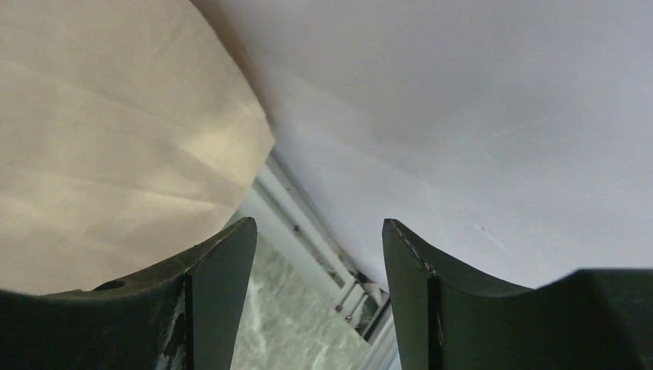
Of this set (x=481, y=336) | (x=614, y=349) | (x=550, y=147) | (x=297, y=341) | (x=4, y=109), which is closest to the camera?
(x=614, y=349)

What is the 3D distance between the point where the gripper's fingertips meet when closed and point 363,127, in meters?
0.053

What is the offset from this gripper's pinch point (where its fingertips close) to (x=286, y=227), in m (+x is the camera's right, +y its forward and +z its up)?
(-0.032, 0.122, -0.017)

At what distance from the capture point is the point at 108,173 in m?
0.165

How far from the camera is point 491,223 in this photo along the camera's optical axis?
6.26 inches

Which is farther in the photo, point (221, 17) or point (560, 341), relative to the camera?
point (221, 17)

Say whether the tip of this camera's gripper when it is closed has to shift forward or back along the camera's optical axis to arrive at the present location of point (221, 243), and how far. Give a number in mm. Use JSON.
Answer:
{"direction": "back", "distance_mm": 42}

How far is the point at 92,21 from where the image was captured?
0.483 feet

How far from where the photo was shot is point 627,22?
7.1cm

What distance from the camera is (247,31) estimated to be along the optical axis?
16.1 cm

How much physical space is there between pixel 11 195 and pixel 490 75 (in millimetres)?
193

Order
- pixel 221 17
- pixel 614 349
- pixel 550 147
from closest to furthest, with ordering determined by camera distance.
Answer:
pixel 614 349, pixel 550 147, pixel 221 17

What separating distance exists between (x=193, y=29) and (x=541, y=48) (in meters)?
0.164

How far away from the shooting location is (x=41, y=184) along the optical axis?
5.80 inches

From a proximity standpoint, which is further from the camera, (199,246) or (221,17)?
(221,17)

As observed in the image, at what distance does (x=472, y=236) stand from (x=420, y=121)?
0.261 ft

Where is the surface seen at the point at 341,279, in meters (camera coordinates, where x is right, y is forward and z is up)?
(0.009, 0.356, -0.102)

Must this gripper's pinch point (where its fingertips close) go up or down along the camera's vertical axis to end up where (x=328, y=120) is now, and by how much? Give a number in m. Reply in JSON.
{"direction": "up", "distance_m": 0.052}

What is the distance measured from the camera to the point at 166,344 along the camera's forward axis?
0.069m

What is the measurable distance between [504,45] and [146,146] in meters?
0.169

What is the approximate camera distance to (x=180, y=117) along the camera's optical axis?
0.604 ft

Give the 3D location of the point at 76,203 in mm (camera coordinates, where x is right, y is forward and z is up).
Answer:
(-123, 158, -10)

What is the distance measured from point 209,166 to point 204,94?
42 millimetres

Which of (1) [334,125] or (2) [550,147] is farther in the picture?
(1) [334,125]

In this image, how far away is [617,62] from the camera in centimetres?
7.7

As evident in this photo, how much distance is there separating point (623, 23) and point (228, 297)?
12.6 centimetres

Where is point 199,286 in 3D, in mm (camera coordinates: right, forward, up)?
(-34, 85, -26)
